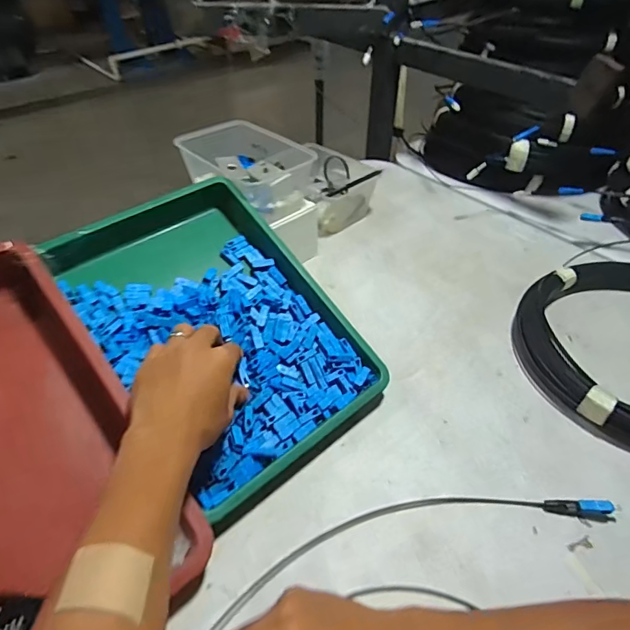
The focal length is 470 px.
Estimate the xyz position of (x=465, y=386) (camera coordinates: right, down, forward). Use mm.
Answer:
(167, 80, 519)

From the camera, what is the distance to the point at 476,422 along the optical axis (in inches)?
19.07

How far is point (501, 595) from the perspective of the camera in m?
0.364

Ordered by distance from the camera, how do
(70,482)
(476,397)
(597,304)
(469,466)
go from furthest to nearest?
(597,304) > (476,397) > (469,466) > (70,482)

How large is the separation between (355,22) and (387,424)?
70.2 cm

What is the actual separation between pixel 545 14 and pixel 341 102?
1.334 meters

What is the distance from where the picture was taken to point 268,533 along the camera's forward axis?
1.346ft

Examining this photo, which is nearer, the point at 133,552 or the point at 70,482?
the point at 133,552

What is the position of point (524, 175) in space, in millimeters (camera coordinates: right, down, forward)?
(358, -239, 798)

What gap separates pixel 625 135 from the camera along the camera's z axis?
75.8cm

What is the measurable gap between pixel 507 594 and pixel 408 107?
856 mm

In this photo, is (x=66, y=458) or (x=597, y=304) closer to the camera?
(x=66, y=458)

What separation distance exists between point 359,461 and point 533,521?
159 mm

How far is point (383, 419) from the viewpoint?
49.2 centimetres

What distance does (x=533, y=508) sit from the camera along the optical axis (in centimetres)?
41.6

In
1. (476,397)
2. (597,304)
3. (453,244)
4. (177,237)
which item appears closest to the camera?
(476,397)

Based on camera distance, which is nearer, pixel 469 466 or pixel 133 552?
pixel 133 552

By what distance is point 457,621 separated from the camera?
0.291 meters

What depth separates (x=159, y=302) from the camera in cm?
48.0

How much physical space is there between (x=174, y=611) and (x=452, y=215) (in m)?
0.661

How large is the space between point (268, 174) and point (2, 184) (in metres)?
2.364

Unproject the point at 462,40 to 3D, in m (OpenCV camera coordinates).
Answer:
(0.259, -0.483, 0.820)

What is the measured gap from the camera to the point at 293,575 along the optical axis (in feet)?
1.232
